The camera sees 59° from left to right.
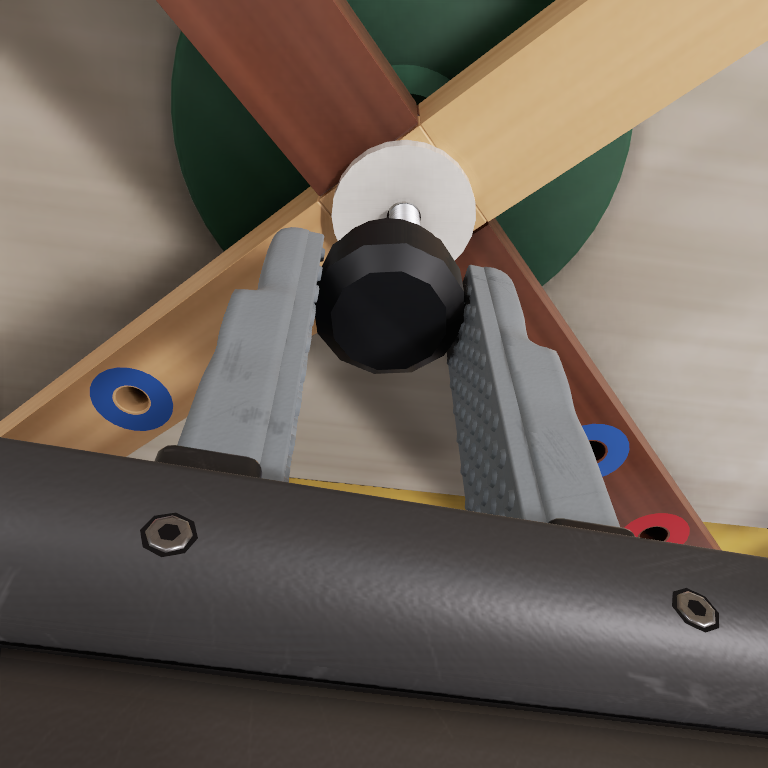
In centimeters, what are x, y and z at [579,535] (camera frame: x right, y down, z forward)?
(2.0, 1.6, 7.0)

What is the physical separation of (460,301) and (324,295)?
2.8cm

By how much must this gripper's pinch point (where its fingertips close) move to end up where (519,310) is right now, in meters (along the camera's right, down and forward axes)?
(0.026, 0.007, -0.016)

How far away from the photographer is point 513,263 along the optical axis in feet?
0.622

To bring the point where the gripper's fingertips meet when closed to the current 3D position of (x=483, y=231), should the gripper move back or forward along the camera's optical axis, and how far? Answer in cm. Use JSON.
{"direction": "forward", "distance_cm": 3.3}

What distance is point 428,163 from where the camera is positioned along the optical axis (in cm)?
16.9

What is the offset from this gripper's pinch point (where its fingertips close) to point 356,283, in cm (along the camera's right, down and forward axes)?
(-0.6, 0.2, -2.0)

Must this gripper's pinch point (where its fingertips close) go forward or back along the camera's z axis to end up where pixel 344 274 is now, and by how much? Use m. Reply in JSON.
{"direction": "back", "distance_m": 0.019}

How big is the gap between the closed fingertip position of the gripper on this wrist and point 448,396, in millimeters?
150

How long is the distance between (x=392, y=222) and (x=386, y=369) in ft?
0.102

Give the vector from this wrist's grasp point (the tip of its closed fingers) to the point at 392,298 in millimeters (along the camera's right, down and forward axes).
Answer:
(1, 5, -18)

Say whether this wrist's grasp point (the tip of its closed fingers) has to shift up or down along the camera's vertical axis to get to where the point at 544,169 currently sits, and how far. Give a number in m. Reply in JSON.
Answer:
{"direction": "up", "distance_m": 0.034}

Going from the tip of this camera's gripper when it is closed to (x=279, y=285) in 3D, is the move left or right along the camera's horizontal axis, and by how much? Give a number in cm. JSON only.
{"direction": "left", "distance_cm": 2.0}

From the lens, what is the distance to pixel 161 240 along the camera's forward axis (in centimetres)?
25.2

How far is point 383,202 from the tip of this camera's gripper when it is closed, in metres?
0.035

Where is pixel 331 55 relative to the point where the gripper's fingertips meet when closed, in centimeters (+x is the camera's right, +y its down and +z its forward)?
(-1.3, -5.5, 0.6)

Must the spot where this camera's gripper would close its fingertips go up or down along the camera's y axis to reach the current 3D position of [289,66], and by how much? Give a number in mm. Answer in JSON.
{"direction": "up", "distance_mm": 53}

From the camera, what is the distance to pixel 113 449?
0.235 meters

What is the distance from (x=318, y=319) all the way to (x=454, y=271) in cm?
3.0

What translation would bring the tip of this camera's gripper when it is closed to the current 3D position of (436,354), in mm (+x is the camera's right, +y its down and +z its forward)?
(10, 15, -8)
